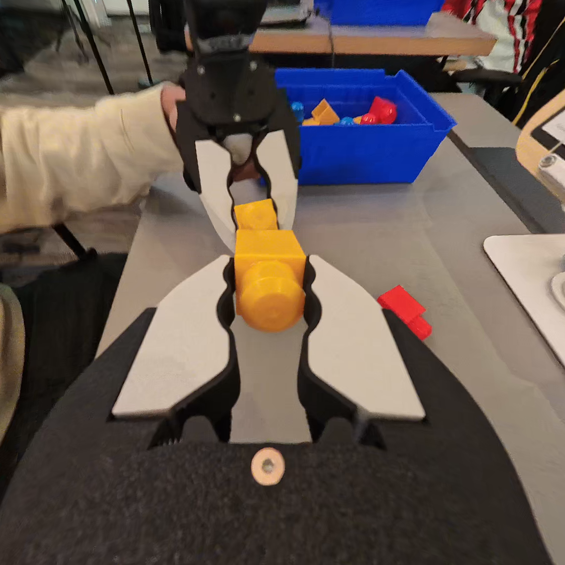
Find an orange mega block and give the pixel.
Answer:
(268, 271)

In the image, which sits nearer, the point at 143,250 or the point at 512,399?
the point at 512,399

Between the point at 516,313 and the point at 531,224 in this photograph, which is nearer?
the point at 516,313

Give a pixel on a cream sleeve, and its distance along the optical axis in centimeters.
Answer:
[60, 159], 31.0 centimeters

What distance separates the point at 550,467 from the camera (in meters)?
0.245

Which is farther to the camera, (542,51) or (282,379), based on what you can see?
(542,51)

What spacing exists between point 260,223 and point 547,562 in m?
0.189

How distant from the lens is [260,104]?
21.2cm

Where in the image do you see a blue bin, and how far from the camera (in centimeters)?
(367, 156), 41.3 centimeters

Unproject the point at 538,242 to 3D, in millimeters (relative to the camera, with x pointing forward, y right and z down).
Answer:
(402, 364, -58)

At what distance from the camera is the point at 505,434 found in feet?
0.844

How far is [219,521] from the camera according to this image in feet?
0.140

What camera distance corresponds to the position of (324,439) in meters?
0.057

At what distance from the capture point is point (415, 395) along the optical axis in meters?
0.068

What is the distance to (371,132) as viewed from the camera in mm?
378

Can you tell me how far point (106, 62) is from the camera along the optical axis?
8.833 feet

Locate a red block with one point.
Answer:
(404, 309)

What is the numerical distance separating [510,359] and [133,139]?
48.1cm

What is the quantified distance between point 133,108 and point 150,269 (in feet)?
0.594

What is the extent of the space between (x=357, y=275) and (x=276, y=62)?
0.654 m

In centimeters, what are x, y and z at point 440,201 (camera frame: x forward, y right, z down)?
(45.1, 25.5, -13.3)
